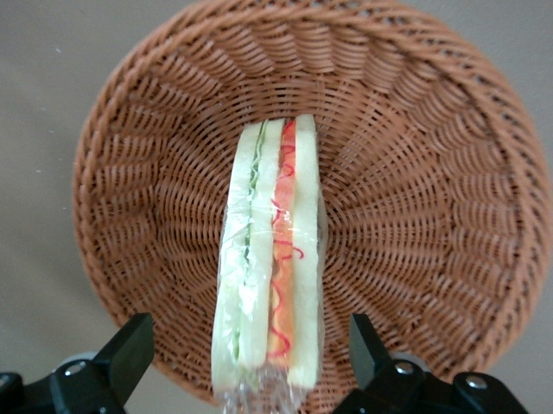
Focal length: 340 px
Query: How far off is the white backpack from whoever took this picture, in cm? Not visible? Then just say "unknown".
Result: unknown
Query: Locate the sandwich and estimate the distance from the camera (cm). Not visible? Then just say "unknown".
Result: [272, 275], 15.9 cm
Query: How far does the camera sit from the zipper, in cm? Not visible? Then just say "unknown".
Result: unknown
